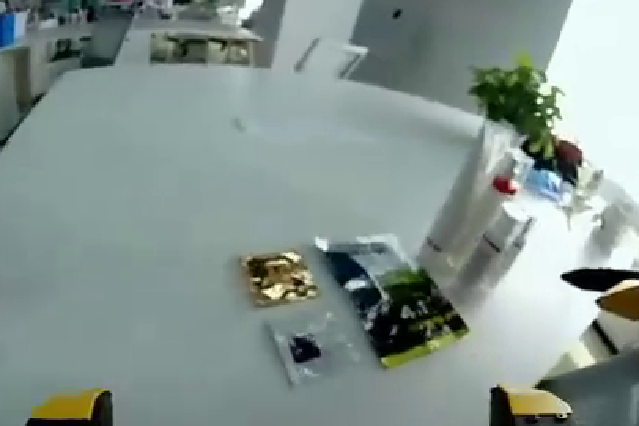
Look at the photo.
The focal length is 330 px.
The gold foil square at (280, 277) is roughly 62 mm across.
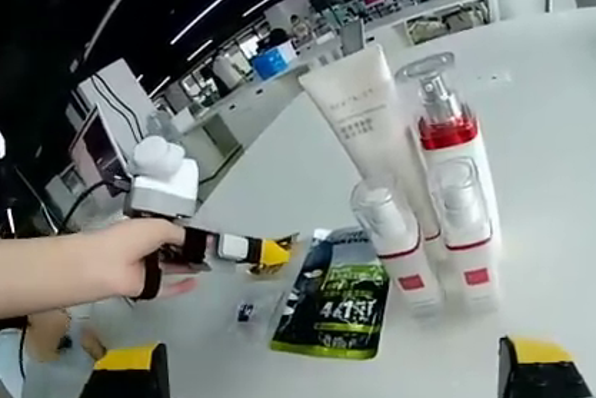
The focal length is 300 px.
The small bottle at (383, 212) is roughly 29 mm across.
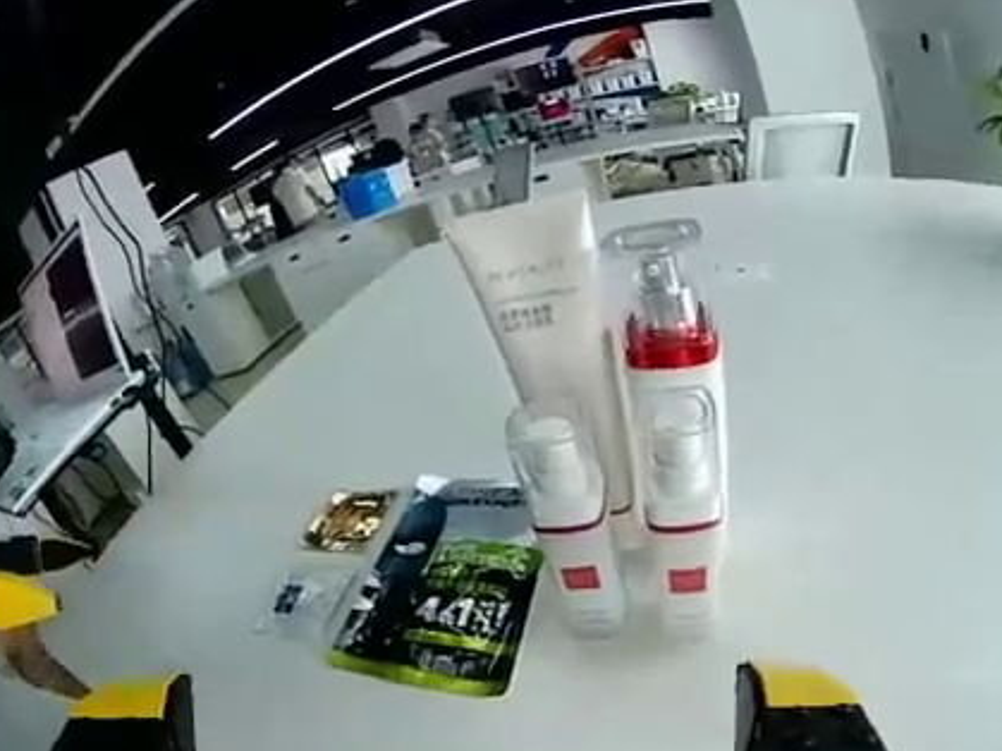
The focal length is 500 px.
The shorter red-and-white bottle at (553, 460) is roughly 29 mm across.
